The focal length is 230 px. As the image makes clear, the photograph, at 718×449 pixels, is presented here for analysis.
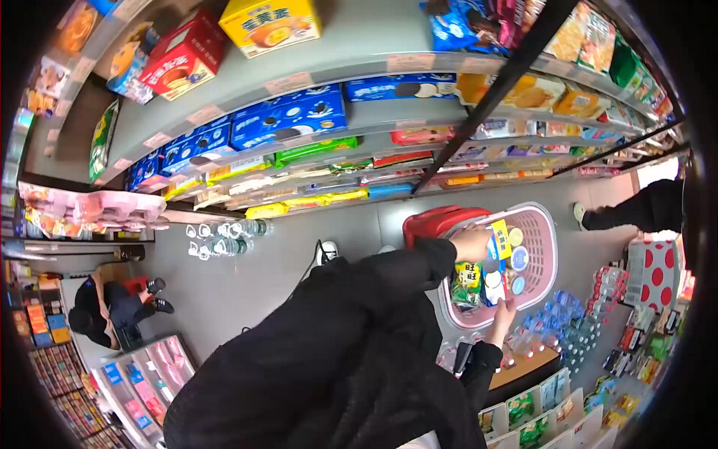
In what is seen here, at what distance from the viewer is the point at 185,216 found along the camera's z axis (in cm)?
112.5

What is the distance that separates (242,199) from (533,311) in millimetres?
1922

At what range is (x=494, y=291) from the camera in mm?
491

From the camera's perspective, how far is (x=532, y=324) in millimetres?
1050

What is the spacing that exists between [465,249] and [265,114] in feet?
1.415

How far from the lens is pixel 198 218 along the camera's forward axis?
1118mm

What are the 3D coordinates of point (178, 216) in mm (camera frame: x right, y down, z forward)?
(-1055, -18, 1110)

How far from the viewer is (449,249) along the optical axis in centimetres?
33.1

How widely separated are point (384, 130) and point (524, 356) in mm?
1436

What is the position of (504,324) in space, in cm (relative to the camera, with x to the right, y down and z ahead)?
(33.1, 22.8, 37.6)

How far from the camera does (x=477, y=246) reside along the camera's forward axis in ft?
1.227

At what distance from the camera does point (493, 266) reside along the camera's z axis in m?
0.494

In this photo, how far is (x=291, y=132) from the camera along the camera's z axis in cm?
38.0

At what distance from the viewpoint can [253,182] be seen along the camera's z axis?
2.397 ft

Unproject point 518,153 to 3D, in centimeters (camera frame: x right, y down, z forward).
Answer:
(62.3, -24.4, 66.3)

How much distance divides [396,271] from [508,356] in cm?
128.3

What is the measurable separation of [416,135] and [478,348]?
0.498 m
